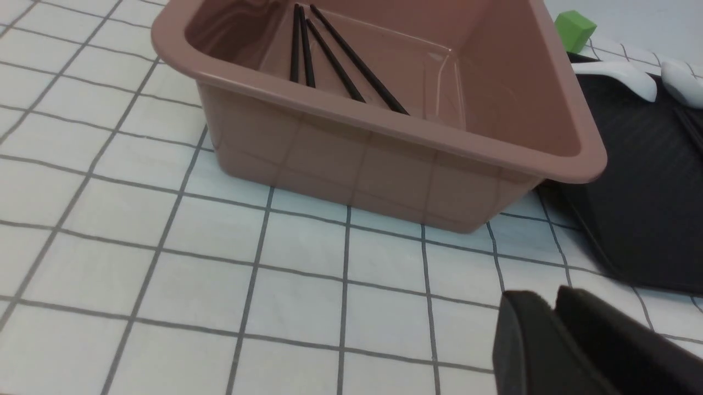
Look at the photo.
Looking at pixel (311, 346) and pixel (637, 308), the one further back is pixel (637, 308).
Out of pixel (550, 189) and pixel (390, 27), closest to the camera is pixel (550, 189).
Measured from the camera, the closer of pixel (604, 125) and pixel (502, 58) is pixel (502, 58).
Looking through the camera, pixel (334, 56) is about 0.412 meters away.
